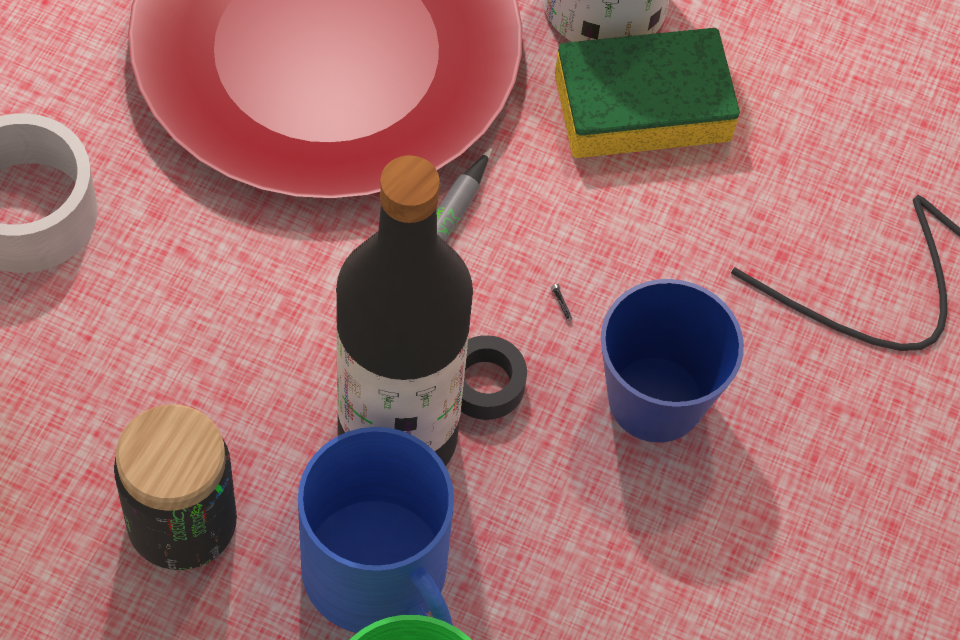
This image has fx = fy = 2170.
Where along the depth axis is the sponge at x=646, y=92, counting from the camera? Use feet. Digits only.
4.8
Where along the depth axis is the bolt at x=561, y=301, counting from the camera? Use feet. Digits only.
4.6
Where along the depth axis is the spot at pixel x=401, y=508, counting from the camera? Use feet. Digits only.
4.4
